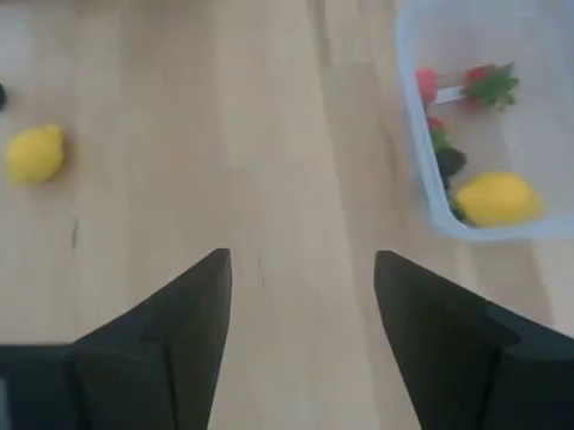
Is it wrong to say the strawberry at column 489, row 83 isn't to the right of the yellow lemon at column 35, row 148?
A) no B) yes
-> B) yes
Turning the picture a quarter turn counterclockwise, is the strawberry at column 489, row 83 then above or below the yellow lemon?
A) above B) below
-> A) above
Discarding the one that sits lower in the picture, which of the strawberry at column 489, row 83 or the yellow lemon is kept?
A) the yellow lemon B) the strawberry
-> B) the strawberry
